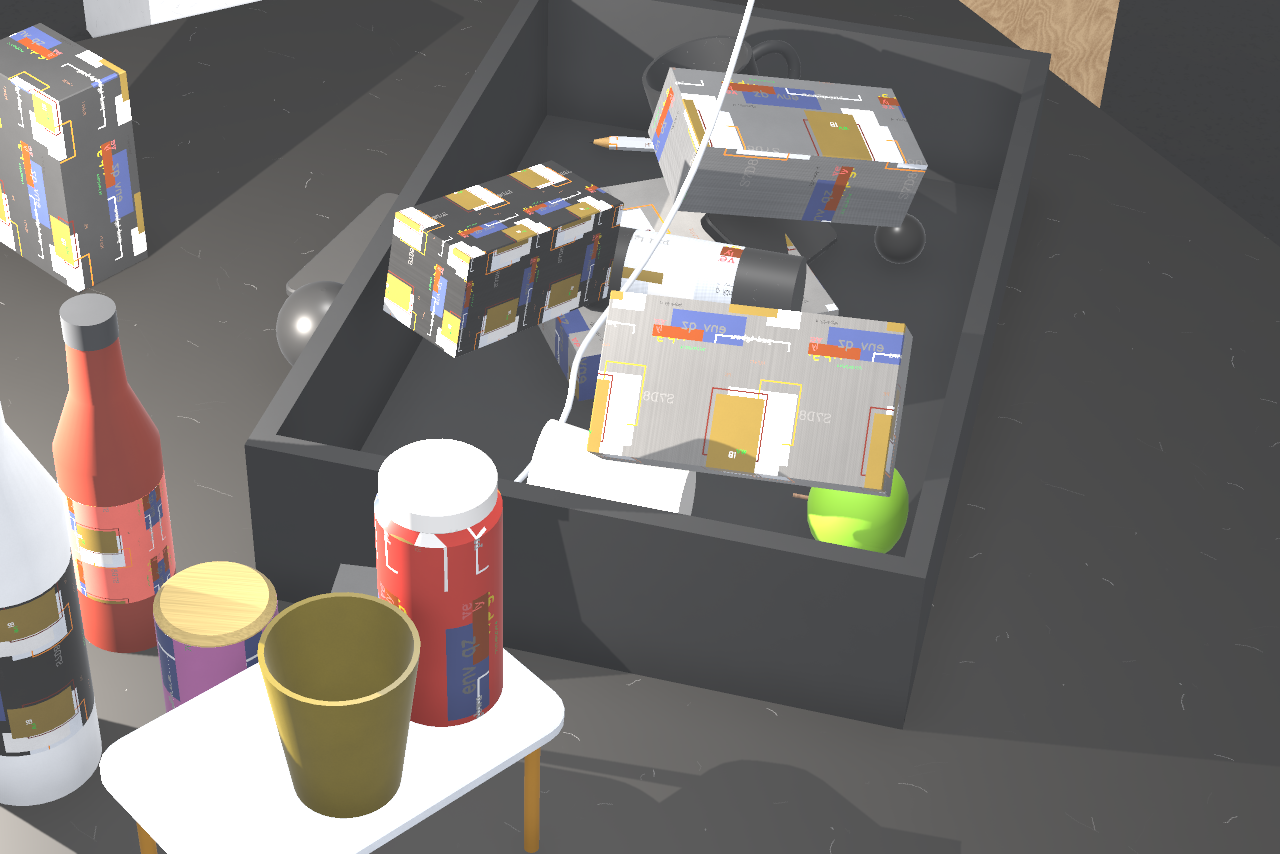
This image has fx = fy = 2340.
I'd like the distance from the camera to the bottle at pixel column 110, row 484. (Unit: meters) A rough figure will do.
1.3 meters.

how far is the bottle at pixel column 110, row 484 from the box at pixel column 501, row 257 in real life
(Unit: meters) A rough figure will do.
0.3 meters.

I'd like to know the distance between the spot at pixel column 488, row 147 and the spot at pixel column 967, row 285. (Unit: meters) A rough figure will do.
0.4 meters.

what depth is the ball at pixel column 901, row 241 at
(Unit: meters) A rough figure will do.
1.7 meters.

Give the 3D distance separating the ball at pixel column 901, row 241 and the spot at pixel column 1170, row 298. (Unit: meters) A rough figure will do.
0.2 meters.

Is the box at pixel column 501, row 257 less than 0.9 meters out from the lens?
No.

